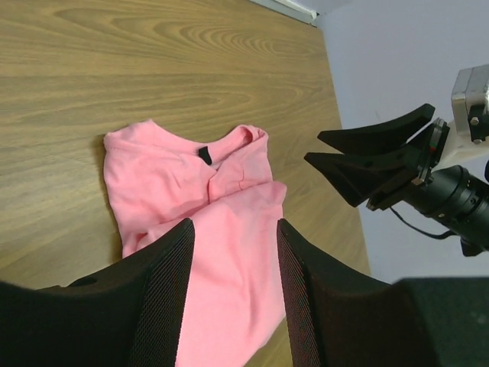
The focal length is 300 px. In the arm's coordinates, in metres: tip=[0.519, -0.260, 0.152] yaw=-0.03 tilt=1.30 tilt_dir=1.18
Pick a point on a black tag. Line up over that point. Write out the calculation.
Black tag: pixel (204, 154)
Going straight down, the gripper lands at: (101, 234)
Offset right in the picture ≈ 0.097 m
Offset up in the picture ≈ 0.090 m
Picture right, in the arm's axes = (cos(yaw), sin(yaw)) = (cos(-0.03), sin(-0.03)) = (1.000, -0.030)
Picture up, in the arm's axes = (-sin(yaw), cos(yaw)) = (0.030, 1.000)
Move = offset right × picture right + offset up × picture up = 0.097 × (1.000, -0.030) + 0.090 × (0.030, 1.000) = (0.100, 0.087) m
New position = tip + move = (0.519, -0.260) + (0.100, 0.087) = (0.619, -0.173) m
Length of the move = √(0.100² + 0.087²) = 0.133 m
Lined up already (within 0.02 m)? 0.133 ≥ 0.02, so no
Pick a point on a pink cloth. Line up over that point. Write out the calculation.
Pink cloth: pixel (160, 183)
Going straight down, the gripper lands at: (101, 234)
Offset right in the picture ≈ 0.042 m
Offset up in the picture ≈ 0.046 m
Picture right, in the arm's axes = (cos(yaw), sin(yaw)) = (cos(-0.03), sin(-0.03)) = (1.000, -0.030)
Picture up, in the arm's axes = (-sin(yaw), cos(yaw)) = (0.030, 1.000)
Move = offset right × picture right + offset up × picture up = 0.042 × (1.000, -0.030) + 0.046 × (0.030, 1.000) = (0.043, 0.045) m
New position = tip + move = (0.519, -0.260) + (0.043, 0.045) = (0.562, -0.215) m
Length of the move = √(0.043² + 0.045²) = 0.062 m
Lined up already (within 0.02 m)? 0.062 ≥ 0.02, so no
